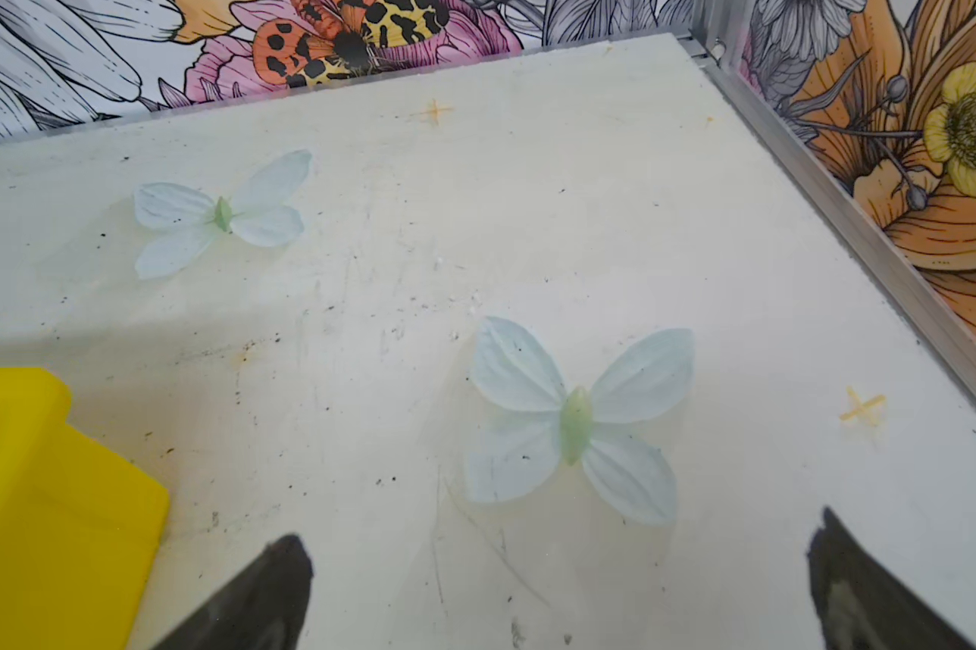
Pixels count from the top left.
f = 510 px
Is the yellow bin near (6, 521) less than 7.5 cm from the gripper's fingertips?
Answer:
no
